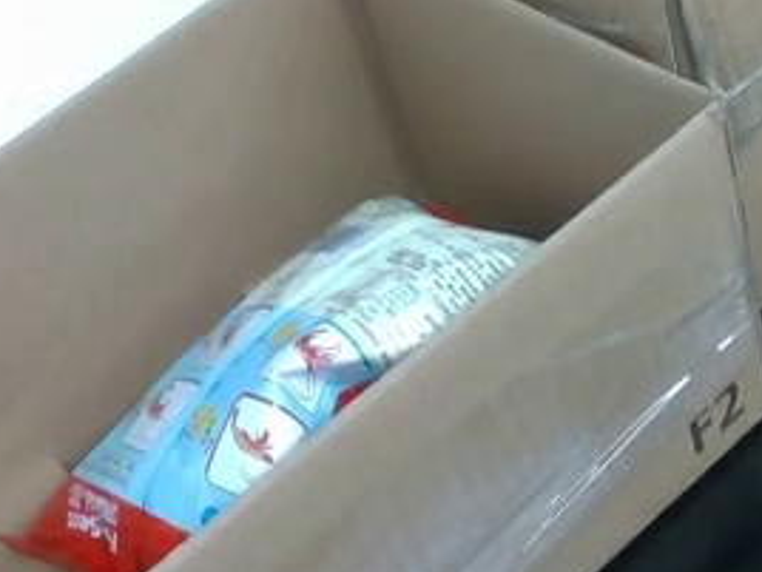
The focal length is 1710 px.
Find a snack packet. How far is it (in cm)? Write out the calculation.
Position in the image: (373, 288)
Endpoints: (48, 558), (449, 223)
Span in pixels = sqrt((449 - 48)^2 + (558 - 223)^2) = 523 px
True span ≈ 19.4 cm
Depth = focal length * true span / span in pixels = 1710 * 19.4 / 523 = 63.4 cm
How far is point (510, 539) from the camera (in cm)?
54.7
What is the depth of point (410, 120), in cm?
73.4
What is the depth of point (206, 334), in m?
0.716
